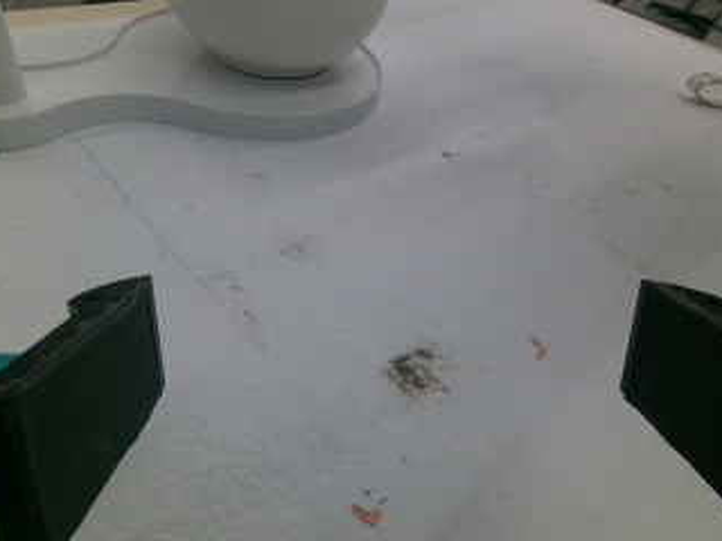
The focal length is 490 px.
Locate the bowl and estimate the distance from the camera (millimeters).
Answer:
[278, 34], 253 millimeters

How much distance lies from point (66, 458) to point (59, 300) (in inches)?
5.15

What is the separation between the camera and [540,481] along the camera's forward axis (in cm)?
16.0

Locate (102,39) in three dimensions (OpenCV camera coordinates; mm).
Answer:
(-159, -142, 293)

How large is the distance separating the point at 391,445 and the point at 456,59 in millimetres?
347

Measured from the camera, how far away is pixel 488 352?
0.193 metres

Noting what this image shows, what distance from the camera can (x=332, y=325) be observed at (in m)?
0.188

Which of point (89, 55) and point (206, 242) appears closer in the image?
point (206, 242)

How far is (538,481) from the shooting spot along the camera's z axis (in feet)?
0.525

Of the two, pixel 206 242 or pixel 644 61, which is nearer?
pixel 206 242

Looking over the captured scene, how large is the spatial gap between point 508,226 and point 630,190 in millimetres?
106

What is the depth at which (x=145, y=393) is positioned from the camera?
87 mm

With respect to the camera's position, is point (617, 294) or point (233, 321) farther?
point (617, 294)

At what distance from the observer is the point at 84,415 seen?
0.068m

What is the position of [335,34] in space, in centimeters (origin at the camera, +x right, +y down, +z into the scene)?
(-1.4, -12.8, 26.5)

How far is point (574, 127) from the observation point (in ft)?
1.162

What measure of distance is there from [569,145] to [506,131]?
4.4 cm

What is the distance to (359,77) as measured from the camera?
0.319 m
